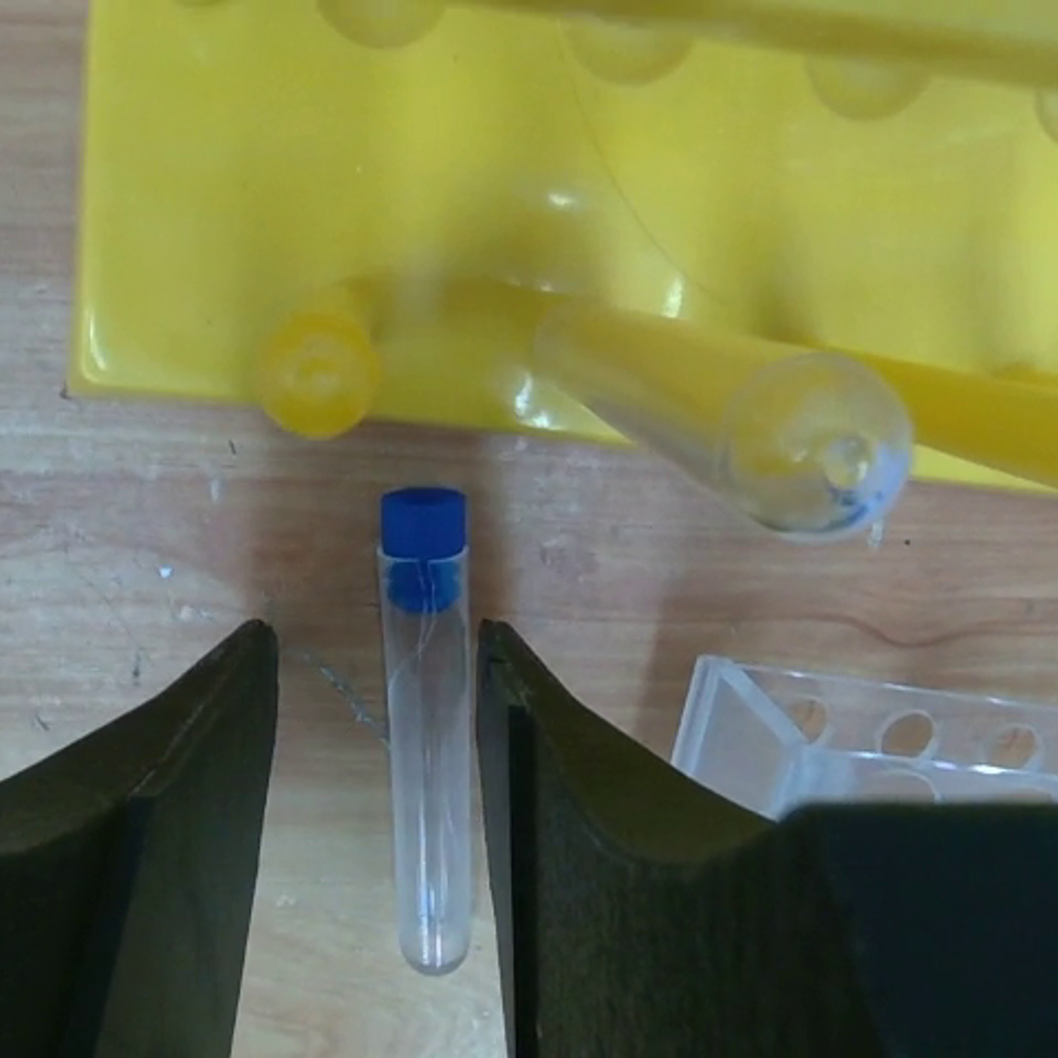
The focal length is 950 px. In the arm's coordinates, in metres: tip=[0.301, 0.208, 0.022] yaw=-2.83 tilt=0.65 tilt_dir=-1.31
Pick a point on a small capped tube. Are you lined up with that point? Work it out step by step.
Small capped tube: pixel (426, 752)
Going straight down, the gripper lands at: (376, 642)
Offset right in the picture ≈ 0.008 m
Offset up in the picture ≈ -0.020 m
Picture right, in the arm's axes = (cos(yaw), sin(yaw)) = (cos(-2.83), sin(-2.83)) = (-0.952, -0.307)
Picture up, in the arm's axes = (-sin(yaw), cos(yaw)) = (0.307, -0.952)
Move = offset right · picture right + offset up · picture up = 0.008 · (-0.952, -0.307) + (-0.020) · (0.307, -0.952) = (-0.014, 0.017) m
Target = tip + move = (0.301, 0.208) + (-0.014, 0.017) = (0.287, 0.225) m
Length of the move = √((-0.014)² + 0.017²) = 0.022 m
Lined up (within 0.02 m)? 0.022 ≥ 0.02, so no
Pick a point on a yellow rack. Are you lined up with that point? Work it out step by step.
Yellow rack: pixel (217, 199)
Going straight down, the gripper lands at: (376, 642)
Offset right in the picture ≈ -0.020 m
Offset up in the picture ≈ 0.065 m
Picture right, in the arm's axes = (cos(yaw), sin(yaw)) = (cos(-2.83), sin(-2.83)) = (-0.952, -0.307)
Picture up, in the arm's axes = (-sin(yaw), cos(yaw)) = (0.307, -0.952)
Move = offset right · picture right + offset up · picture up = -0.020 · (-0.952, -0.307) + 0.065 · (0.307, -0.952) = (0.039, -0.056) m
Target = tip + move = (0.301, 0.208) + (0.039, -0.056) = (0.340, 0.152) m
Length of the move = √(0.039² + (-0.056)²) = 0.068 m
Lined up (within 0.02 m)? 0.068 ≥ 0.02, so no
